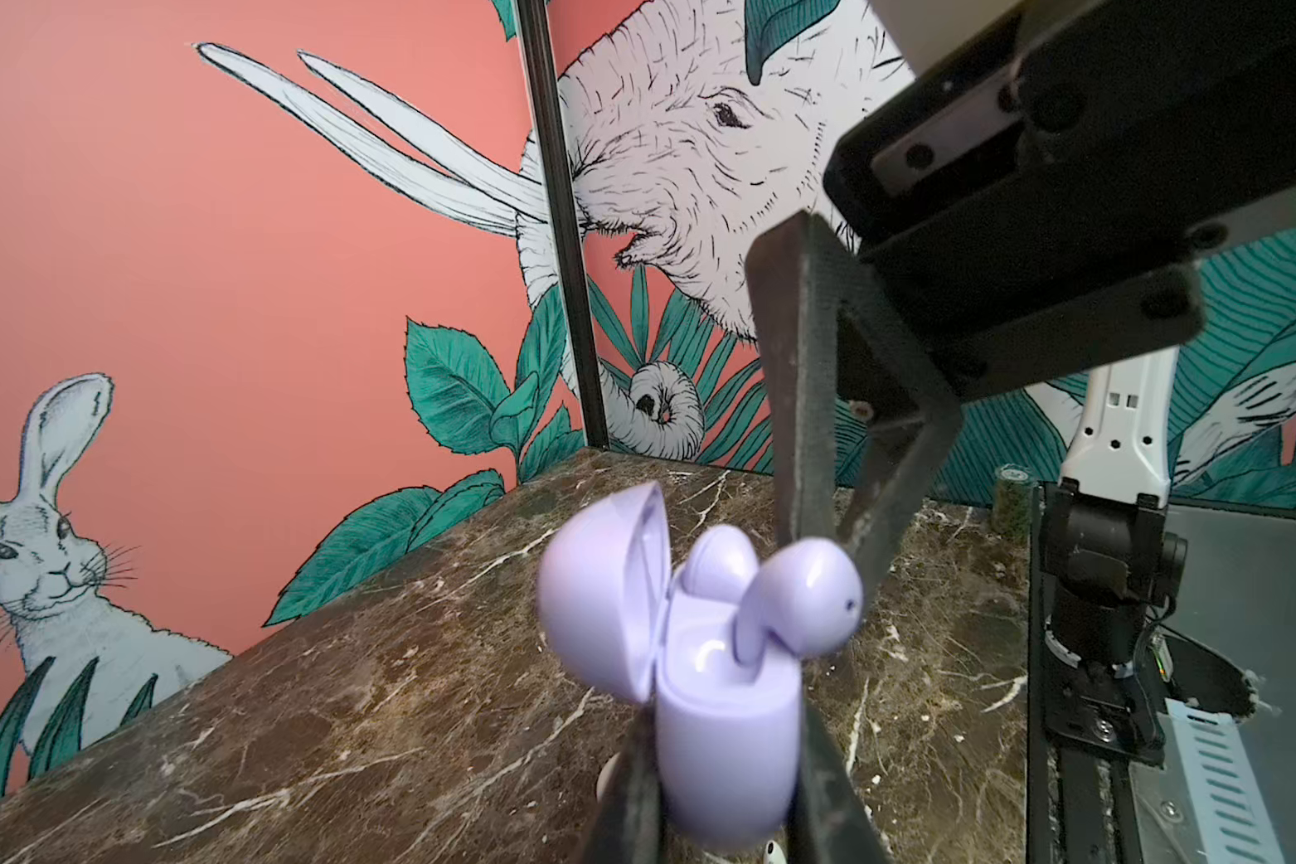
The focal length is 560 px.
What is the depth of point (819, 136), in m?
0.747
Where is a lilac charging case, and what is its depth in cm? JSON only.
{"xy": [644, 638], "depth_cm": 7.8}
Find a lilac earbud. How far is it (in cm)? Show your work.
Location: (804, 593)
Edge pixels: (739, 606), (861, 592)
Apparent size = sqrt((861 - 739)^2 + (606 - 592)^2) = 123 px
True size ≈ 1.8 cm
Distance = focal length * true size / apparent size = 560 * 1.8 / 123 = 8.2 cm
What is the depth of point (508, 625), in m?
0.577
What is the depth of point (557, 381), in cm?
101.5
